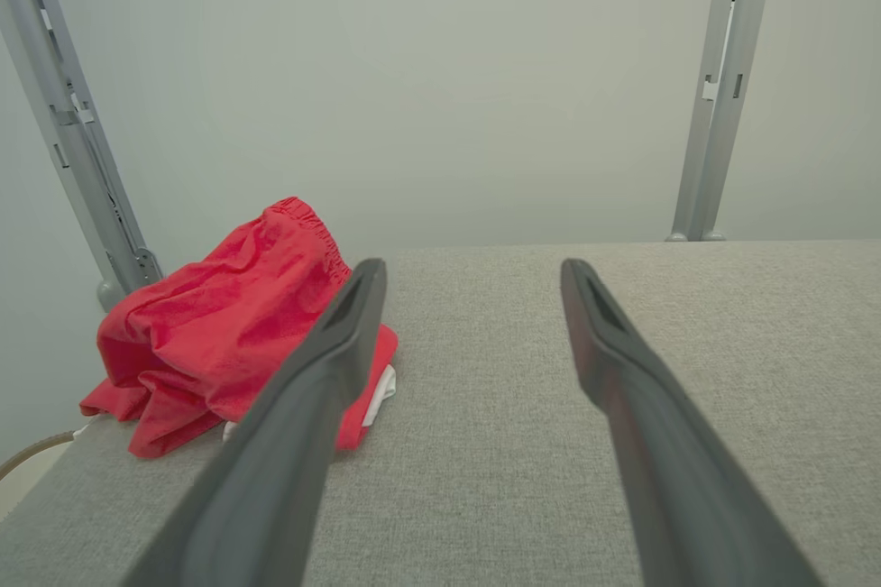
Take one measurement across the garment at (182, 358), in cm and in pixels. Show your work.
True span ≈ 20.1 cm
Opposite edges: (97, 412), (341, 260)
Apparent span = √((341 - 97)² + (412 - 260)²) = 287 px
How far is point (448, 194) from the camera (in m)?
0.741
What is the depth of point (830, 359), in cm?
27.7
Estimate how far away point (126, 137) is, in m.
0.713
